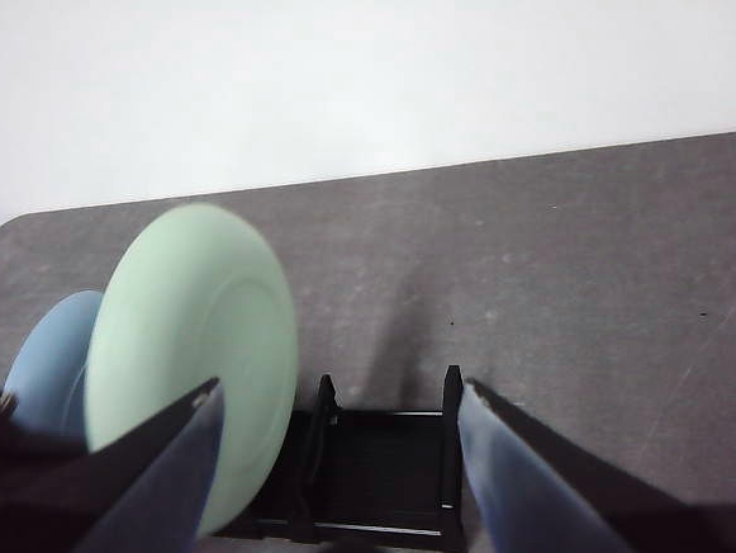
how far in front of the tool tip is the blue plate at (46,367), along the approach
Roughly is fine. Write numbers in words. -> twenty-six centimetres
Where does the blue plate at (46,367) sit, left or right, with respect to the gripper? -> left
